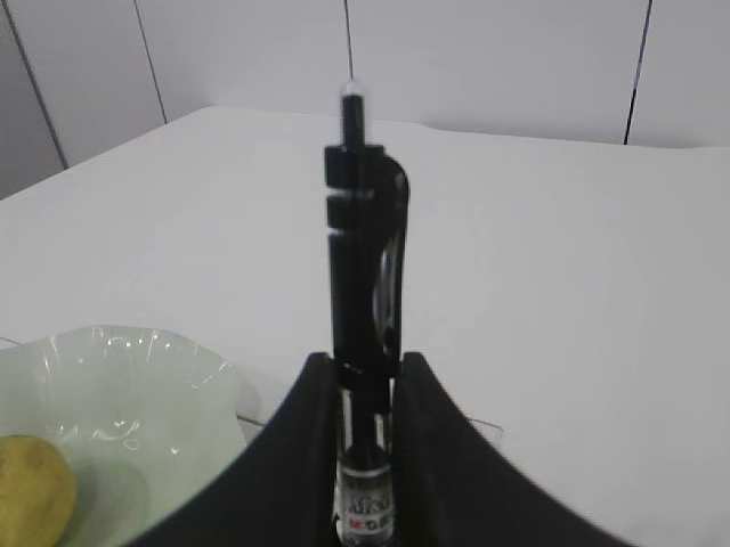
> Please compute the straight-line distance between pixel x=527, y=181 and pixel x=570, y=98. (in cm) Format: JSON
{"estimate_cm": 17.6}
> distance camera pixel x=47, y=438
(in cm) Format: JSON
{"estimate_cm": 35.4}
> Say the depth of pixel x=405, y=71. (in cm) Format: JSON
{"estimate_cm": 83.4}
